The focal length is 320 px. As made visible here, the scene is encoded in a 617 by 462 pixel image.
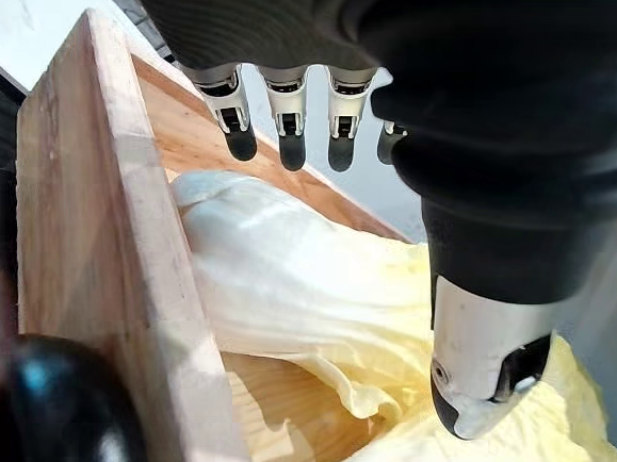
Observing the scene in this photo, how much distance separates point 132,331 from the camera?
0.099 metres

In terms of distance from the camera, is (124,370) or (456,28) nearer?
(456,28)

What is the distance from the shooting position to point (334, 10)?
0.196 ft

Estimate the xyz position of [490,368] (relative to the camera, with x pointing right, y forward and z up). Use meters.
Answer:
(0.048, 0.080, -0.036)

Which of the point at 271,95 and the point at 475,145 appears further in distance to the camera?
the point at 271,95

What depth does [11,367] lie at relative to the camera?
0.086 meters

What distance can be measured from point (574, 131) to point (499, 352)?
0.183ft

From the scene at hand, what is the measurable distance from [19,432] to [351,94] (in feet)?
0.492

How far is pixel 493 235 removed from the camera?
0.061 m

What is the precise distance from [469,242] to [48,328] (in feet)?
0.532

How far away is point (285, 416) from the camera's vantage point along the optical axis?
6.82 inches

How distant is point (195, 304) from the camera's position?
0.345 feet

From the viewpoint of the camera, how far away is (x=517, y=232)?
0.059m

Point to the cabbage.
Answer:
[318, 289]

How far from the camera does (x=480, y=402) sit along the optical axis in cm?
8.7

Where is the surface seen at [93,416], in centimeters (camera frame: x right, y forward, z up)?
(-5.4, 8.2, -4.7)

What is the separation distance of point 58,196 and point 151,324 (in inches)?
4.09

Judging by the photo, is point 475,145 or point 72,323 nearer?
point 475,145
